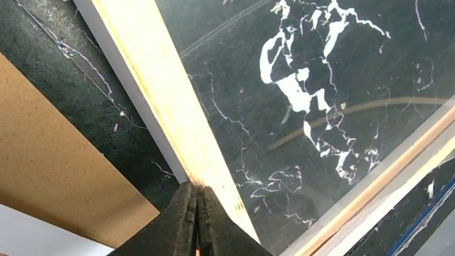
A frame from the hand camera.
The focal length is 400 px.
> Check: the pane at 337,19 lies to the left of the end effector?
No.
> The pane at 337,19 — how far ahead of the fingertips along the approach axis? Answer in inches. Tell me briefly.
Looking down the gripper's axis, the fingertips are behind the pane at 337,19 by 2.9 inches.
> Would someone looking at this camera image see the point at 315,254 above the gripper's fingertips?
No.
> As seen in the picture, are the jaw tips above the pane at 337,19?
No.
